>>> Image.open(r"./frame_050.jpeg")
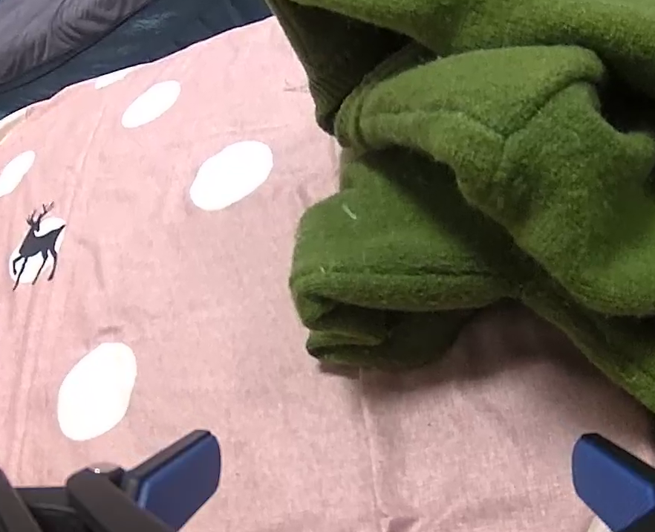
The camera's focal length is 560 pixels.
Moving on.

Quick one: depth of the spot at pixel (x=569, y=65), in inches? 5.9
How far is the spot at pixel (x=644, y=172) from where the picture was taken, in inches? 6.0
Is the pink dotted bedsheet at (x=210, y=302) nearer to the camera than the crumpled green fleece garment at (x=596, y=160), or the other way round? crumpled green fleece garment
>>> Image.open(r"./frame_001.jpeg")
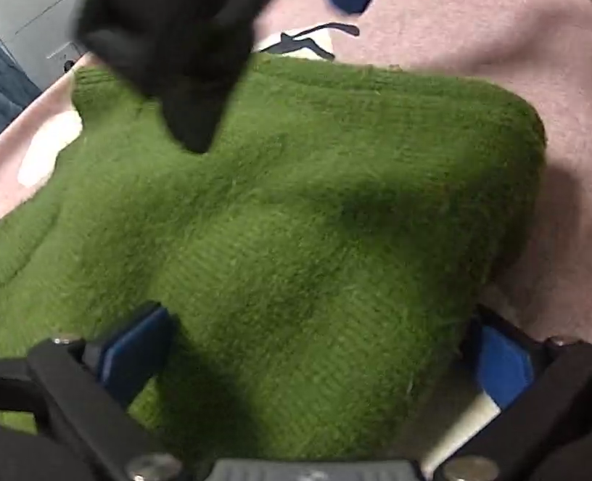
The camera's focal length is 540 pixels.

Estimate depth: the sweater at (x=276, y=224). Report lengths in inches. 5.9
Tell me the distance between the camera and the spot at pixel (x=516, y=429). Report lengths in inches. 2.8
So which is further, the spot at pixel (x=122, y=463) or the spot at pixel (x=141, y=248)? spot at pixel (x=141, y=248)
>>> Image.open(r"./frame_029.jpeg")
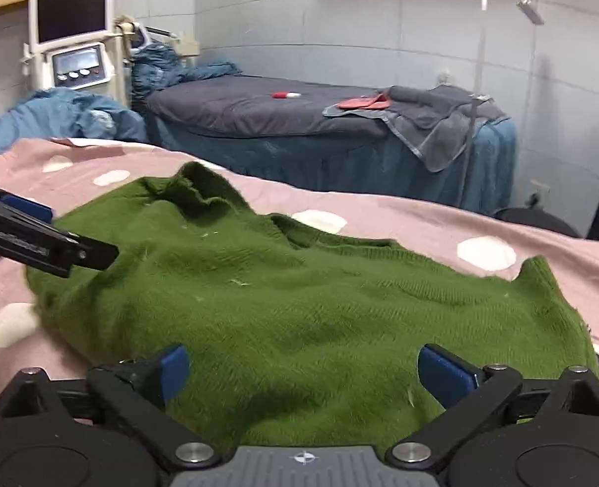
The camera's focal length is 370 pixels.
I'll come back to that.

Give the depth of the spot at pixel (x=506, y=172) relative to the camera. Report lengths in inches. 39.9
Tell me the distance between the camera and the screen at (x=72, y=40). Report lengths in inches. 40.6
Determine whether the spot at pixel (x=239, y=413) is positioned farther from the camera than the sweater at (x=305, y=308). no
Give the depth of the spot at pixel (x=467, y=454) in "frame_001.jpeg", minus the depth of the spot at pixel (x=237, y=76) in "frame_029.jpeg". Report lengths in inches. -75.9
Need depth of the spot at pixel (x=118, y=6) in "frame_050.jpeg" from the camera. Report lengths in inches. 39.1
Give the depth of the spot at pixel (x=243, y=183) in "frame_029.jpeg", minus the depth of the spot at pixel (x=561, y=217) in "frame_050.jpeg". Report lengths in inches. 16.4
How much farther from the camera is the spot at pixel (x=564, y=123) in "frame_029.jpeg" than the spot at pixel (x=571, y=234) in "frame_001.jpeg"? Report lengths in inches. 34.8
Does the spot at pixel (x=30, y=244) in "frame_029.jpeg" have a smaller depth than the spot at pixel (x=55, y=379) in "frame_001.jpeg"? no
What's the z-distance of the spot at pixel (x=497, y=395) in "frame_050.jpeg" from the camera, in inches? 8.7
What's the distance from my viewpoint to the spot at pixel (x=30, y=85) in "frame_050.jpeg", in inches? 46.8
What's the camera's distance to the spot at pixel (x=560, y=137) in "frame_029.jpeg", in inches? 41.7
